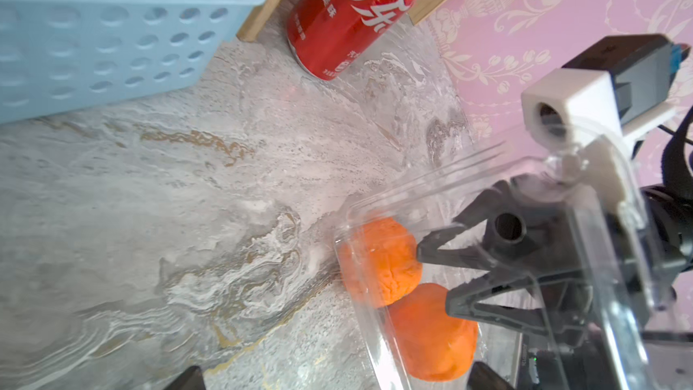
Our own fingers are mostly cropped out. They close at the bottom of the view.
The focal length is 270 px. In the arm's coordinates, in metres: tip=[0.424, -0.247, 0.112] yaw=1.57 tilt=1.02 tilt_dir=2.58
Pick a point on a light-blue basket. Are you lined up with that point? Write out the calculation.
Light-blue basket: pixel (57, 46)
Spot straight below the gripper: (230, 354)
Error right in the picture ~ -0.097 m
Error up in the picture ~ 0.104 m
Picture right, in the arm's axes = (cos(yaw), sin(yaw)) = (cos(1.57), sin(1.57)) = (0.001, 1.000)
Picture up, in the arm's axes = (-sin(yaw), cos(yaw)) = (-1.000, 0.001)
Move = error right * picture right + error up * picture up = -0.097 * (0.001, 1.000) + 0.104 * (-1.000, 0.001) = (-0.104, -0.097) m
New position = tip + move = (0.424, -0.247) + (-0.104, -0.097) = (0.320, -0.344) m
Distance to move = sqrt((-0.104)**2 + (-0.097)**2) = 0.142 m
Lined up (within 0.02 m)? 0.142 >= 0.02, so no
